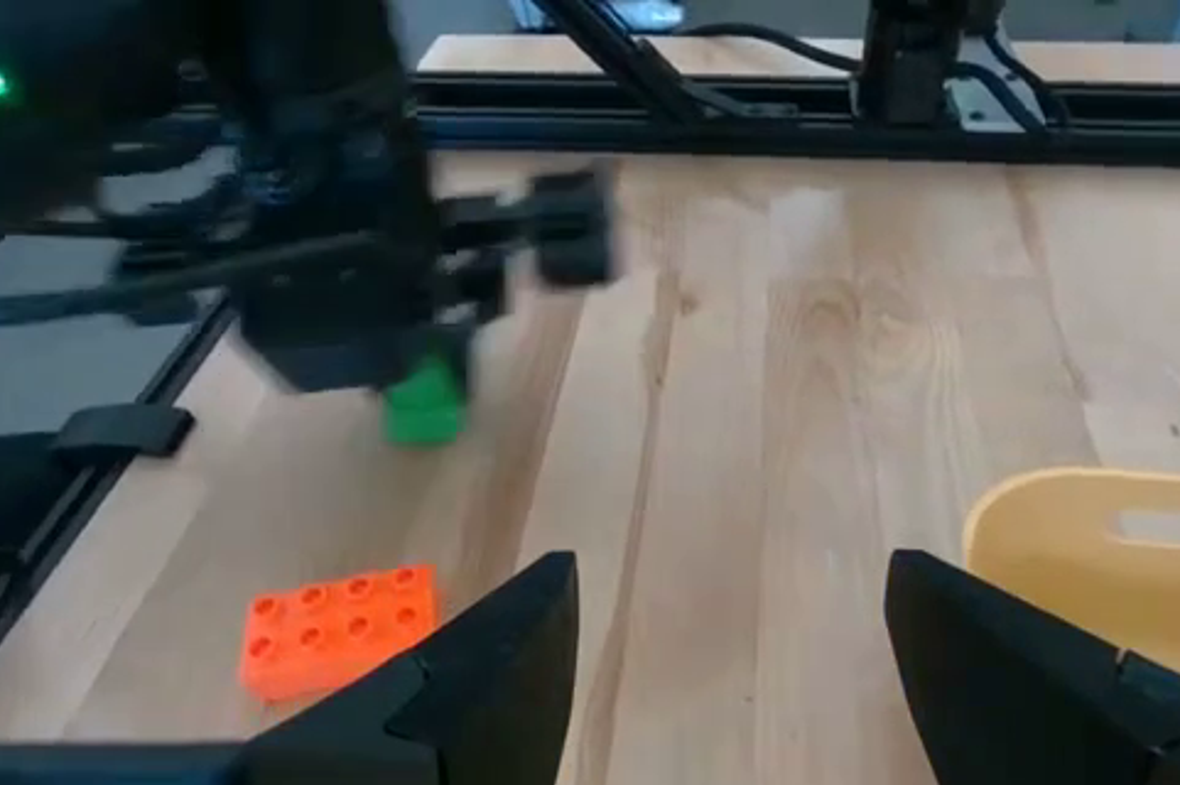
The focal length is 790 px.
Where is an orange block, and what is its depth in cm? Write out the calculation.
Pixel: (327, 629)
Opposite edges: (242, 653), (436, 613)
Apparent size = √((436 − 242)² + (653 − 613)²) = 198 px
Actual size ≈ 6.3 cm
Distance from the camera = focal length × actual size / apparent size = 790 × 6.3 / 198 = 25.1 cm
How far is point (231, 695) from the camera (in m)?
0.264
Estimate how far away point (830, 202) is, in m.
0.453
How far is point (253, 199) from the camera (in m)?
0.220
